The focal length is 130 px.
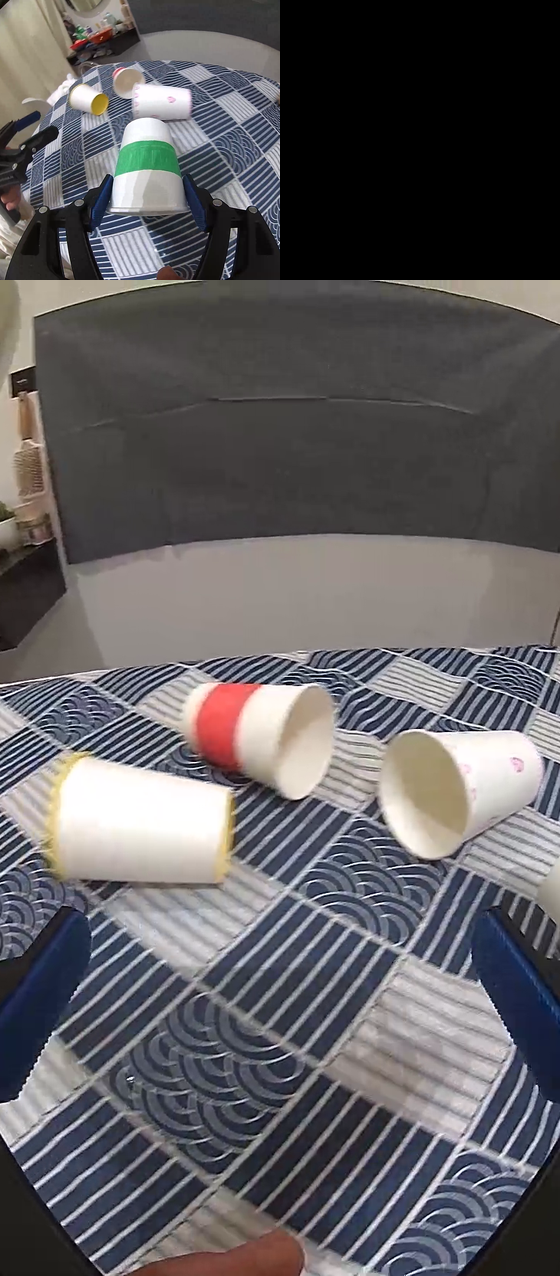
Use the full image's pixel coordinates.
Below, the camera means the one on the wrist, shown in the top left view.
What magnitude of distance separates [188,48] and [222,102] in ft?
2.630

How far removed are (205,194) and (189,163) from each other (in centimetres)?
11.4

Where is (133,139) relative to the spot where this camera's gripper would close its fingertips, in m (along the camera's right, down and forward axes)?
(-0.013, -0.040, -0.009)

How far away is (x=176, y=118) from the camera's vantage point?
0.216m

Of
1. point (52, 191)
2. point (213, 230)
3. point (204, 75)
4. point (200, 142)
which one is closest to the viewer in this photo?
point (213, 230)

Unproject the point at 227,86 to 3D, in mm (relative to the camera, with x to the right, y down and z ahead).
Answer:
(208, -131, 247)

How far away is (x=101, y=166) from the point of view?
0.757ft

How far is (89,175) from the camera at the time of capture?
22.7cm

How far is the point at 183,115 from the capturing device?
20.7 cm

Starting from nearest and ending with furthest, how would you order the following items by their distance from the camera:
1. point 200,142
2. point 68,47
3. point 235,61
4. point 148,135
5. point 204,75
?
point 148,135, point 200,142, point 204,75, point 235,61, point 68,47

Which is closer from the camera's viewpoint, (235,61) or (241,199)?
(241,199)

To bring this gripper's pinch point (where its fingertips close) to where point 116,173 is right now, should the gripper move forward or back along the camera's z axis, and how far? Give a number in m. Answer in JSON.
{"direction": "back", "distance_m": 0.020}

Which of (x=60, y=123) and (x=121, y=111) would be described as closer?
(x=121, y=111)

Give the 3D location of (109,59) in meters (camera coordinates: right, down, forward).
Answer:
(-0.336, -0.848, 1.193)

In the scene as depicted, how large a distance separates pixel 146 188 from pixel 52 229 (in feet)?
0.227

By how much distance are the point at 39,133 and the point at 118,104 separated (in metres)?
0.219

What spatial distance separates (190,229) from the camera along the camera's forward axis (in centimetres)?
13.5

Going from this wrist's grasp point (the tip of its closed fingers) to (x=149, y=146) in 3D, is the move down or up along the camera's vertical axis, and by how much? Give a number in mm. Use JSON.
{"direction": "up", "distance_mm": 34}

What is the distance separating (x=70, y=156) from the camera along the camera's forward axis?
10.61 inches

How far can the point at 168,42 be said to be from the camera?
0.782 meters

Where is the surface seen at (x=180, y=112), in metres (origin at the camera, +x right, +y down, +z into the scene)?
(0.064, -0.044, 0.201)

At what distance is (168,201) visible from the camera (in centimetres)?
8.1

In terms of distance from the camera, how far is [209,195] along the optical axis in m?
0.075

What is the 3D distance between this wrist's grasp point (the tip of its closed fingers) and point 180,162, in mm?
84

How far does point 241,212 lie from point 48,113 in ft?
2.019

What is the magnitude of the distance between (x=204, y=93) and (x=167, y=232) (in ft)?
0.901
